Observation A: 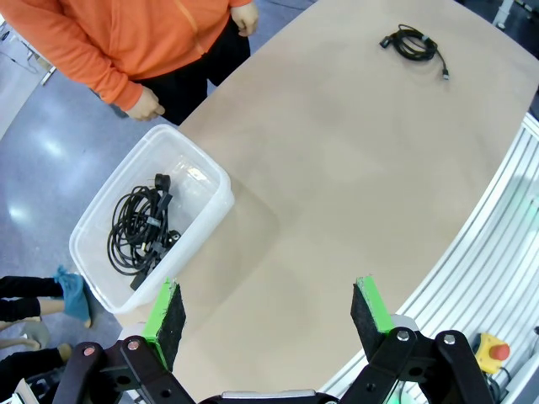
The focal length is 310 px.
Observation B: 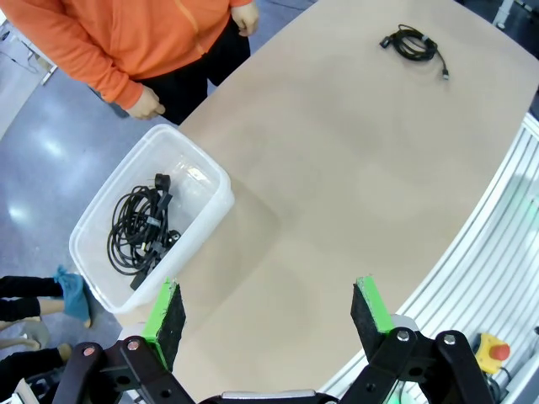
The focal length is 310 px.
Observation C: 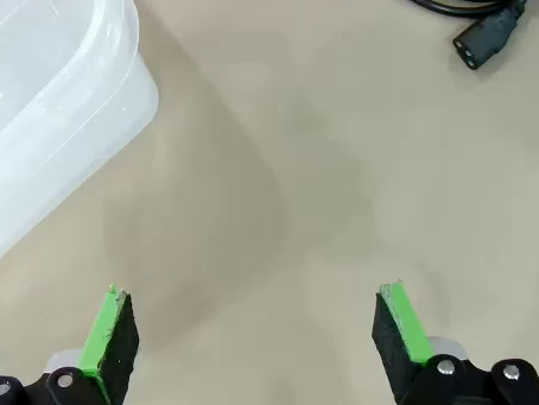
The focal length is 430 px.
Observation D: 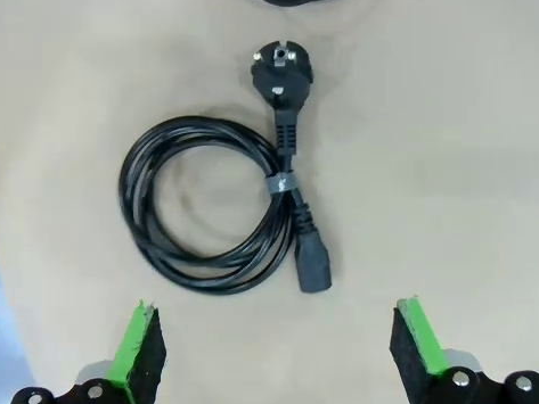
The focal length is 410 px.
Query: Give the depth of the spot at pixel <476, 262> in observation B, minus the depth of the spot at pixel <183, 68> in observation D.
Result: 31.7cm.
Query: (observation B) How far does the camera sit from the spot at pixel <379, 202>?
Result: About 53.9cm.
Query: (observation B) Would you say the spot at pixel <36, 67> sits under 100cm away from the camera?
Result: No.
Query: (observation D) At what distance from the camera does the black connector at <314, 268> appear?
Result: About 27.1cm.
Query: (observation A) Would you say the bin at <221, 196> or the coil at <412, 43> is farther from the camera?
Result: The coil.
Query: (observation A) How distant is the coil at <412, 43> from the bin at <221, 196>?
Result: About 57.4cm.
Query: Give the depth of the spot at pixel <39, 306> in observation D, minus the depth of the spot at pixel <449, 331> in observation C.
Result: 11.5cm.
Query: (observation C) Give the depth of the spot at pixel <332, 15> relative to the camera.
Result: About 25.1cm.
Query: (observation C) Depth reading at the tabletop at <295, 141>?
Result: About 24.8cm.
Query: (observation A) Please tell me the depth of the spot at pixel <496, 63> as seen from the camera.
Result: About 54.4cm.
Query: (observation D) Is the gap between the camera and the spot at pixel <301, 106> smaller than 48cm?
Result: Yes.
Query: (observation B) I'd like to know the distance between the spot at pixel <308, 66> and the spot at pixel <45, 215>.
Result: About 216.7cm.
